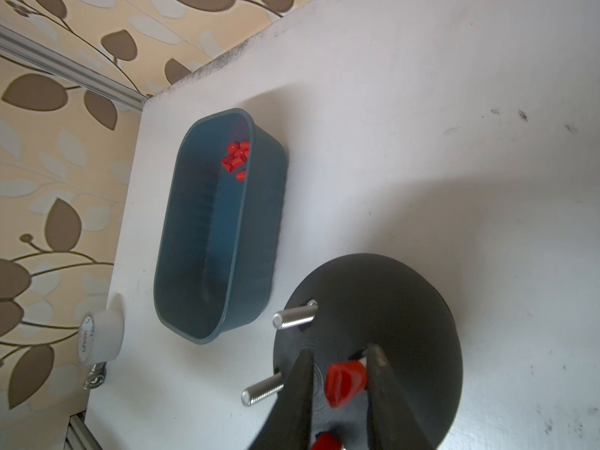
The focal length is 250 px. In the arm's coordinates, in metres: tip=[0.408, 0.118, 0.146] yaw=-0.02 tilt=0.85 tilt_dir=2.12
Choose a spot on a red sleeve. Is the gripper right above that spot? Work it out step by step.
Red sleeve: pixel (343, 381)
Spot straight below the gripper: (337, 364)
Gap right in the image ≈ 0.005 m
Gap up in the image ≈ -0.004 m
Image right, in the arm's axes = (cos(yaw), sin(yaw)) = (cos(-0.02), sin(-0.02)) = (1.000, -0.020)
Image up, in the arm's axes = (-sin(yaw), cos(yaw)) = (0.020, 1.000)
Move = gap right × image right + gap up × image up = 0.005 × (1.000, -0.020) + (-0.004) × (0.020, 1.000) = (0.005, -0.004) m
Target = tip + move = (0.408, 0.118) + (0.005, -0.004) = (0.413, 0.114) m
Length of the move = √(0.005² + (-0.004)²) = 0.006 m
Lined up (within 0.02 m)? 0.006 < 0.02, so yes
